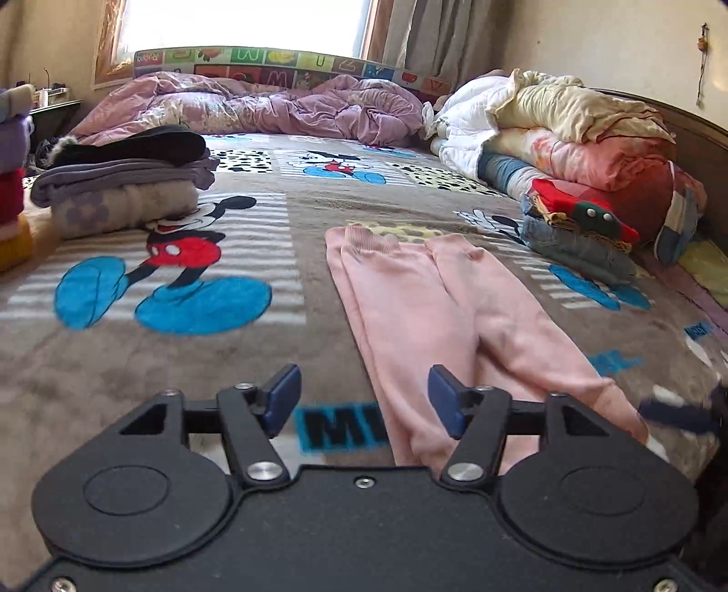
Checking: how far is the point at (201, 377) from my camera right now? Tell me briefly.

19.2 cm, roughly.

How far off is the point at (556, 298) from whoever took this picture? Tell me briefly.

About 38.6 cm.

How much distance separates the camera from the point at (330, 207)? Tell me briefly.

Roughly 50.3 cm.

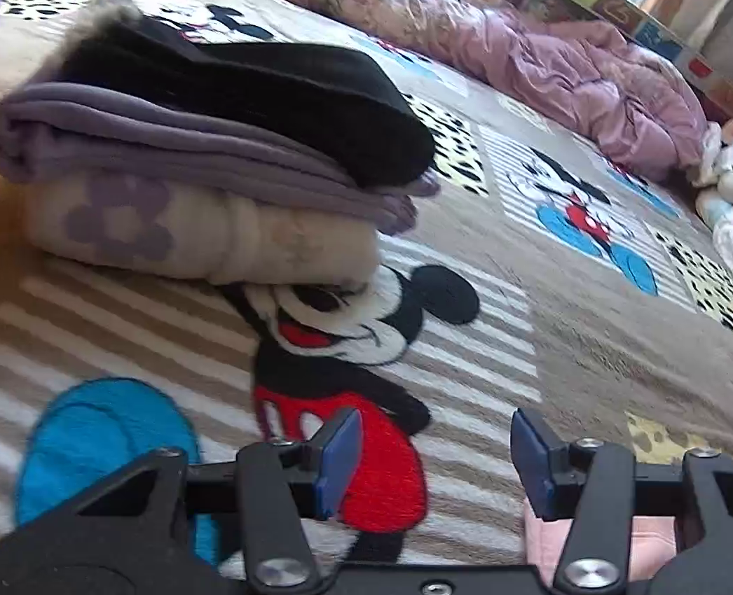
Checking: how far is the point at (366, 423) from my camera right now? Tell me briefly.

25.5 cm, roughly.

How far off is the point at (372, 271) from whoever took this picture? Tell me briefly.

About 32.6 cm.

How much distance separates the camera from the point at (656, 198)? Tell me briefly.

Roughly 103.5 cm.

